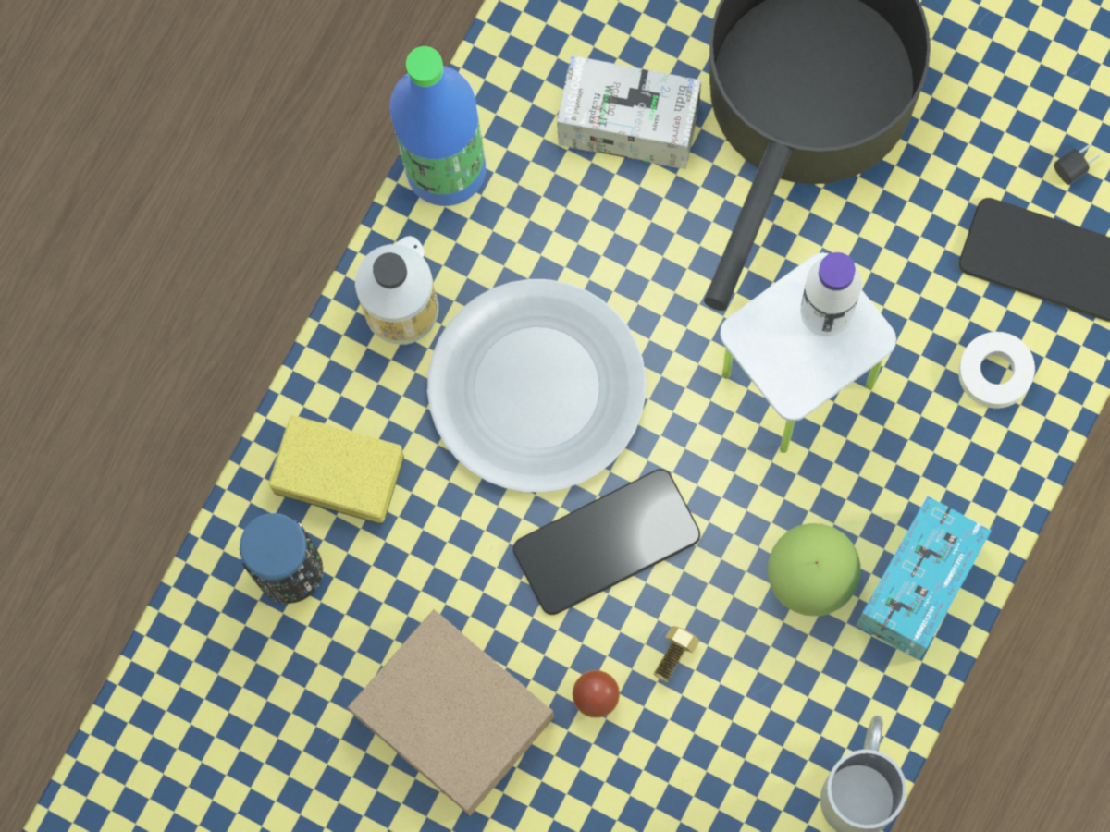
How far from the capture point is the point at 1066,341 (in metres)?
2.817

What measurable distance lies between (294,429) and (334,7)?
0.952 meters

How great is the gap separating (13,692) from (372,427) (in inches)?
32.02

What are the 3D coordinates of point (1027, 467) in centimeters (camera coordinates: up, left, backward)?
(-4.7, -43.2, -279.3)

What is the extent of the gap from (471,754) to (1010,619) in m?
0.930

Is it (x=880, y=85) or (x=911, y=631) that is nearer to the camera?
(x=911, y=631)

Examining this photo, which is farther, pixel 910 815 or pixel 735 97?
pixel 910 815

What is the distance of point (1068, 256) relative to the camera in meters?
2.825

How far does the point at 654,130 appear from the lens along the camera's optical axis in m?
2.794

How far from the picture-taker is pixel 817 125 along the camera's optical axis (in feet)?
9.393

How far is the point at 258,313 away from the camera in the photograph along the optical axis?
3517 millimetres

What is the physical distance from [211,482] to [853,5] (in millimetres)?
1008

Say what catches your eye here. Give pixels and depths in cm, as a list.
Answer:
- mug [864,788]: 273.1 cm
- plug [1073,165]: 282.6 cm

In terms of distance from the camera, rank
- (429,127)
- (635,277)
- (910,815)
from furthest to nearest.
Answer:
(910,815), (635,277), (429,127)

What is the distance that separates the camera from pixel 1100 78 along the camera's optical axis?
9.415 feet

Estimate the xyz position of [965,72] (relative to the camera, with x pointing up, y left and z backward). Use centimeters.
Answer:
(32.3, -38.6, -287.4)

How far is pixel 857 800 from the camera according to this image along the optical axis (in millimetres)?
2729

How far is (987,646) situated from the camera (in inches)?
134.39
